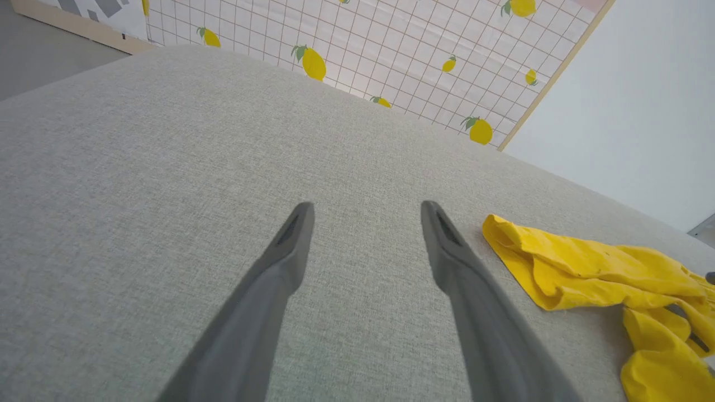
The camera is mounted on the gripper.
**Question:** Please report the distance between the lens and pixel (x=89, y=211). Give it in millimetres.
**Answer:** 151 mm

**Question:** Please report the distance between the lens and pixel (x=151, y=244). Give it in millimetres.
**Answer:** 148 mm

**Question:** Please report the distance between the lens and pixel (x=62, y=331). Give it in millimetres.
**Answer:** 110 mm

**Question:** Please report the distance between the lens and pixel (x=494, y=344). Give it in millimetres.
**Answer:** 56 mm

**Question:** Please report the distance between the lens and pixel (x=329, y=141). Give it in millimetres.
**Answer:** 266 mm

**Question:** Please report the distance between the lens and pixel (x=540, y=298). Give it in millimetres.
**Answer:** 197 mm

